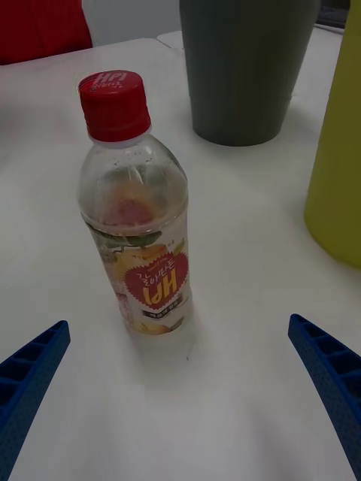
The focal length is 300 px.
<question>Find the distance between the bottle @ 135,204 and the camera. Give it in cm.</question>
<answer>15.6 centimetres</answer>
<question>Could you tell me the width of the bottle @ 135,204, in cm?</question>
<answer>6.2 centimetres</answer>
